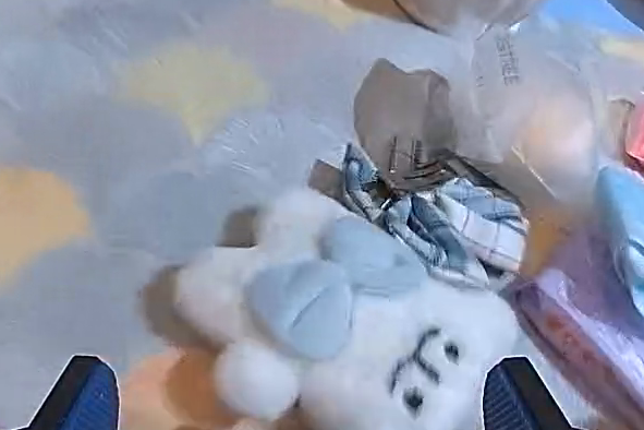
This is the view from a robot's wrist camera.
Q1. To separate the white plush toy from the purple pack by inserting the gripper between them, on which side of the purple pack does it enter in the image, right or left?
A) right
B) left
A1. B

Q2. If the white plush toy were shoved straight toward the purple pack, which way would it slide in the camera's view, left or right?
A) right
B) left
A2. A

